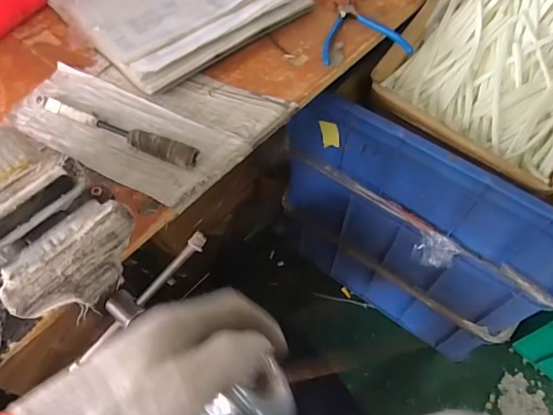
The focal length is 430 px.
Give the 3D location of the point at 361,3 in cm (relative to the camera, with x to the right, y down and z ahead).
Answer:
(13.3, -32.0, 67.0)

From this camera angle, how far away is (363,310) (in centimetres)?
119.8

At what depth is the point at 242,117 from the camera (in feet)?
1.815

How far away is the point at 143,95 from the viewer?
1.826 ft

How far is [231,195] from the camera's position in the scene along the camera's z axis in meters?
1.103

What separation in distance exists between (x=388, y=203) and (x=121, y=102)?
486mm

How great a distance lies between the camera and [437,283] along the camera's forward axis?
2.998ft

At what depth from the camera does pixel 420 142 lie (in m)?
0.639

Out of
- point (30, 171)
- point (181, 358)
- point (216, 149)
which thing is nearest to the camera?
point (181, 358)

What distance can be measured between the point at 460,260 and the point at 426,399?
468 mm

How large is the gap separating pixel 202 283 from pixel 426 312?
0.557 metres

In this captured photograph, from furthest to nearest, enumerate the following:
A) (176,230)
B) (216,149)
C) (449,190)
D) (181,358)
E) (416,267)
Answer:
(176,230)
(416,267)
(449,190)
(216,149)
(181,358)

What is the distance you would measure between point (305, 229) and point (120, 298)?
31.43 inches

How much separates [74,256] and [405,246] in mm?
710

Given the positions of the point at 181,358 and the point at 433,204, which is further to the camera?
the point at 433,204

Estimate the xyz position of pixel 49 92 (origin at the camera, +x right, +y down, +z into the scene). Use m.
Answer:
(-0.306, -0.155, 0.571)

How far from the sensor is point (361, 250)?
102.5 cm

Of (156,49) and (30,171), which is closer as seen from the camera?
(30,171)

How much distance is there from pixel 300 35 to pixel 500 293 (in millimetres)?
577

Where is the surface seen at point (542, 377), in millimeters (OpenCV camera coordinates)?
(686, 437, 1119)

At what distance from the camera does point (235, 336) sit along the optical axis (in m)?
0.258

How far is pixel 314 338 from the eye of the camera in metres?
1.192

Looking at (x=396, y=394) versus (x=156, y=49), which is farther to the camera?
(x=396, y=394)
